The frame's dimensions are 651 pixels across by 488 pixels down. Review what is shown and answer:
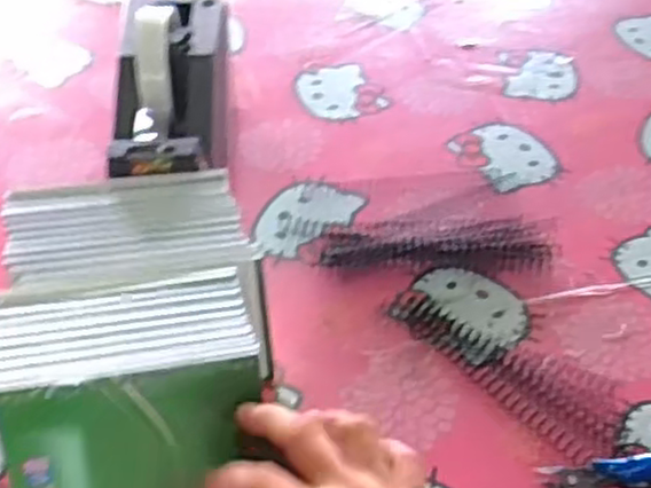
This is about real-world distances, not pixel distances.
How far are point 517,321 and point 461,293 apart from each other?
42 millimetres

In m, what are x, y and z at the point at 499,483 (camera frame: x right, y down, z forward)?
(0.096, 0.131, 0.453)

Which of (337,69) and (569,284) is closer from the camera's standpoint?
(569,284)

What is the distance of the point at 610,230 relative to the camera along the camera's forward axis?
1.929 ft

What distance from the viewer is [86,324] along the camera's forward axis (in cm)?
44.2

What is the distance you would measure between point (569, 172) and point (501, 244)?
106 millimetres

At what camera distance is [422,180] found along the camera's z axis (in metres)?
0.63

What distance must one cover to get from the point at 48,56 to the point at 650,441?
0.58 metres

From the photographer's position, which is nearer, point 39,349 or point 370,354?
point 39,349

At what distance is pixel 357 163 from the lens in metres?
0.64

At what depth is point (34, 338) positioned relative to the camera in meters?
0.43

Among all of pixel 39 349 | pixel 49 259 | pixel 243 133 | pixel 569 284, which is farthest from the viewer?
pixel 243 133

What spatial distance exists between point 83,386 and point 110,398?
15 millimetres

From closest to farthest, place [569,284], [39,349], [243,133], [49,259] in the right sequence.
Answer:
[39,349], [49,259], [569,284], [243,133]

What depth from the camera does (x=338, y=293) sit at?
0.55m

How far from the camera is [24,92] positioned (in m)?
0.70

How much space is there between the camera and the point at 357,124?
0.68 metres

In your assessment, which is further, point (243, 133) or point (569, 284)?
point (243, 133)

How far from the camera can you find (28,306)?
448 mm

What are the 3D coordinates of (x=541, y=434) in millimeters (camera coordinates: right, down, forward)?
(122, 108, 465)

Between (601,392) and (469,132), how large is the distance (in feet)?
0.84

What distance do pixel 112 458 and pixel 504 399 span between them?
8.69 inches

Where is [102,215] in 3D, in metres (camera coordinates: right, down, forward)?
(-0.131, -0.017, 0.495)
